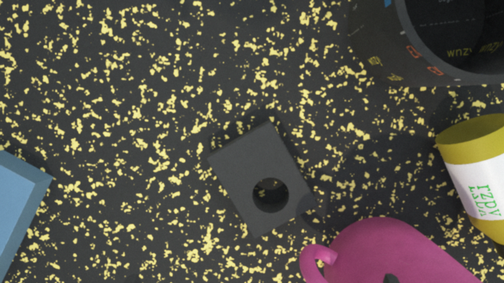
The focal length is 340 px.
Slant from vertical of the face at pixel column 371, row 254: 1 degree
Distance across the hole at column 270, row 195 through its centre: 2.6 cm
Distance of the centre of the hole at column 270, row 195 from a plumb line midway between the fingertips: 1.4 cm
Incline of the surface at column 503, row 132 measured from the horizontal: 14 degrees
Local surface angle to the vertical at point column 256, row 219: 90 degrees
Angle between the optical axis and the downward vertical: 8 degrees
